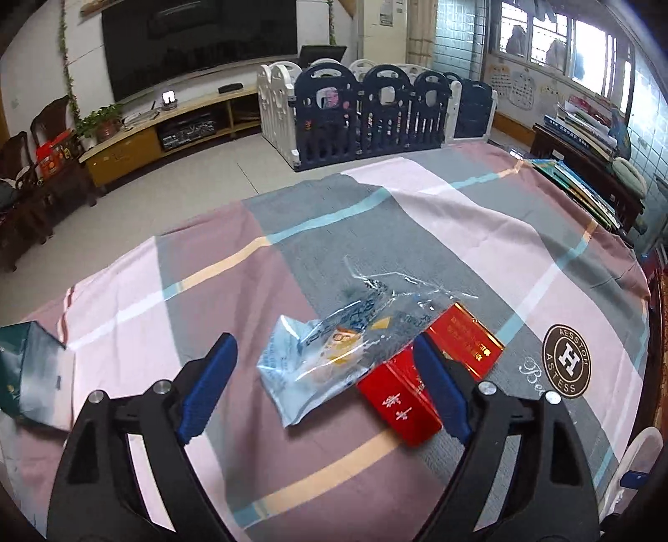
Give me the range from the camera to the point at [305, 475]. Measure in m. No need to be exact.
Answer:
0.12 m
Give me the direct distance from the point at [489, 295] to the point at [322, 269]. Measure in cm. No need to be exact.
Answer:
16 cm
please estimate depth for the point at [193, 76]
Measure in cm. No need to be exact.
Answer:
149 cm
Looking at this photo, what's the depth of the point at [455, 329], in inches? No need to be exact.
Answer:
6 in
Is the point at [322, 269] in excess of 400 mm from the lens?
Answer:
no
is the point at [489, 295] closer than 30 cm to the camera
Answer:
yes
